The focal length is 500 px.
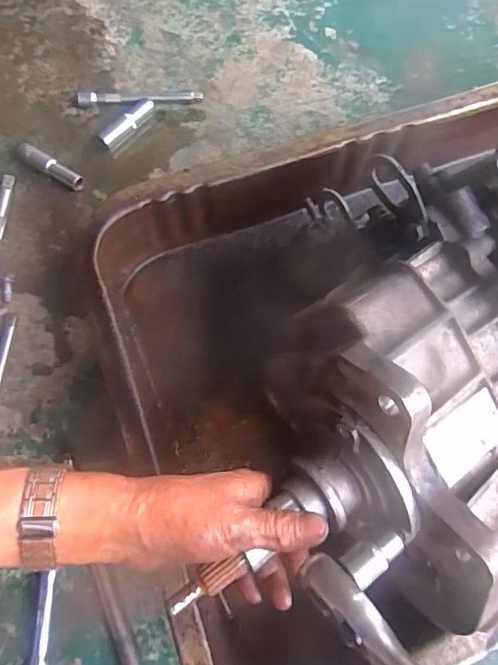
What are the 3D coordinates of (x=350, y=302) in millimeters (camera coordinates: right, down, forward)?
(65, -19, 315)

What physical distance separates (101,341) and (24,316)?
0.155m

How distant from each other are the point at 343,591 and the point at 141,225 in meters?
0.350

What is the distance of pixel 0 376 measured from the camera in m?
0.512

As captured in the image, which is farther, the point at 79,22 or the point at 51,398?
the point at 79,22

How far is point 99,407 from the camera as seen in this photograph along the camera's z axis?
0.507 meters

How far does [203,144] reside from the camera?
59.5 centimetres

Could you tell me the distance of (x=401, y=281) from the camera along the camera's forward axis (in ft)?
1.085

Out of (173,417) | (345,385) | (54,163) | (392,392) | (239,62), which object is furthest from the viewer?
(239,62)

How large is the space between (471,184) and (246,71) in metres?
0.415

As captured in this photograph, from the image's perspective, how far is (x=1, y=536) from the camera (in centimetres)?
28.2

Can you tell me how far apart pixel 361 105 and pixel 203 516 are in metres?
0.541

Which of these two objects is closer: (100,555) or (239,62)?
(100,555)

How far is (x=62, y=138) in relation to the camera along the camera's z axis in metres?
0.592

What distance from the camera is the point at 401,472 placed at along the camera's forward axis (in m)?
0.300

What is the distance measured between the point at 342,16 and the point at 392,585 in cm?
68.4

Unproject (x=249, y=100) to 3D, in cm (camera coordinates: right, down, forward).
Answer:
(0.0, -29.4, 61.0)

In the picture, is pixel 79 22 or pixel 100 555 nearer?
pixel 100 555

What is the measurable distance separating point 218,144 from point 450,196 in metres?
0.340

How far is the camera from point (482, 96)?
49.7 cm

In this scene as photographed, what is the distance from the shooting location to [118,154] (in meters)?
0.594

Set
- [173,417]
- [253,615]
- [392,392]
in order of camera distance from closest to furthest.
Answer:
[392,392] → [253,615] → [173,417]

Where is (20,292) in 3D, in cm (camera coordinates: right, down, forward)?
(-24.2, -4.4, 53.5)
